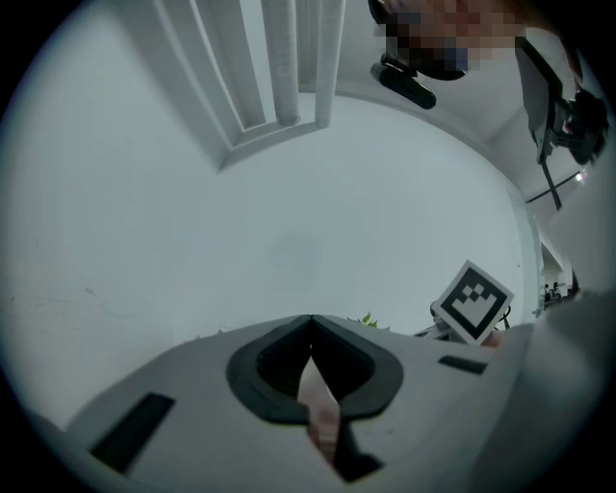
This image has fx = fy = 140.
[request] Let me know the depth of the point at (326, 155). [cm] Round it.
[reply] Maybe 65 cm.
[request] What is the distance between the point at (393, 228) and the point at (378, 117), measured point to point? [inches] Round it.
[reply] It comes to 34 in.
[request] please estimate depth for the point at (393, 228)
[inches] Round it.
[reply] About 23 in from the camera.
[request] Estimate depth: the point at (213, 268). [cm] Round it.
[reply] About 52 cm.
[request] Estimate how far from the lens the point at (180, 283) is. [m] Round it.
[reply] Estimated at 0.50 m.
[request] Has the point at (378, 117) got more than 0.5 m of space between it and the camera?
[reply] Yes.
